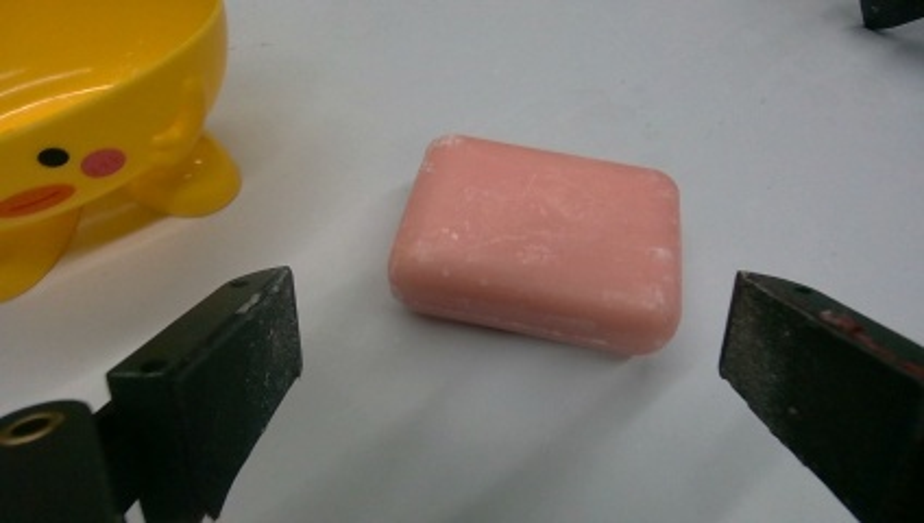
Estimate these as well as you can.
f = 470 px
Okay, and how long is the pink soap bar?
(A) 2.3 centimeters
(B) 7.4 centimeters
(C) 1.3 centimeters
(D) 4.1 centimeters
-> B
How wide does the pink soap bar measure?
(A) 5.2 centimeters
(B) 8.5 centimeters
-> A
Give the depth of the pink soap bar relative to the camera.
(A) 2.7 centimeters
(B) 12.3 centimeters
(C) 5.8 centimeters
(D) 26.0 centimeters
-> B
